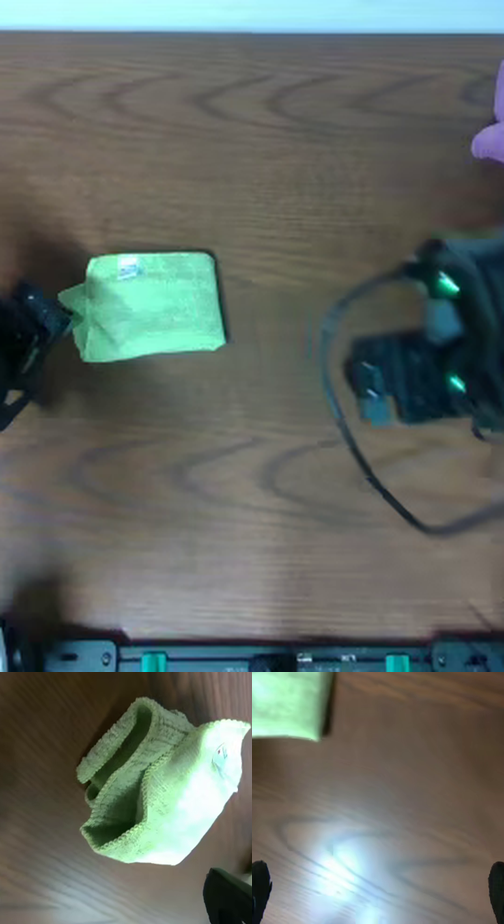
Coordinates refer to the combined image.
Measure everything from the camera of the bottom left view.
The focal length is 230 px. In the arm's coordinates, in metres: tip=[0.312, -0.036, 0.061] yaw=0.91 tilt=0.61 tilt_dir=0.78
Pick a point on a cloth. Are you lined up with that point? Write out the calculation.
Cloth: at (167, 798)
Where the gripper would land, going straight down: (33, 803)
Gap right in the image ≈ 0.066 m
Gap up in the image ≈ 0.008 m
Image right, in the arm's axes = (cos(yaw), sin(yaw)) = (cos(0.91), sin(0.91)) = (0.614, 0.790)
Image up, in the arm's axes = (-sin(yaw), cos(yaw)) = (-0.790, 0.614)
Move = gap right × image right + gap up × image up = 0.066 × (0.614, 0.790) + 0.008 × (-0.790, 0.614) = (0.034, 0.057) m
Target = tip + move = (0.312, -0.036) + (0.034, 0.057) = (0.346, 0.021) m
Distance to move = √(0.034² + 0.057²) = 0.066 m
Lined up (within 0.02 m)? 0.066 ≥ 0.02, so no
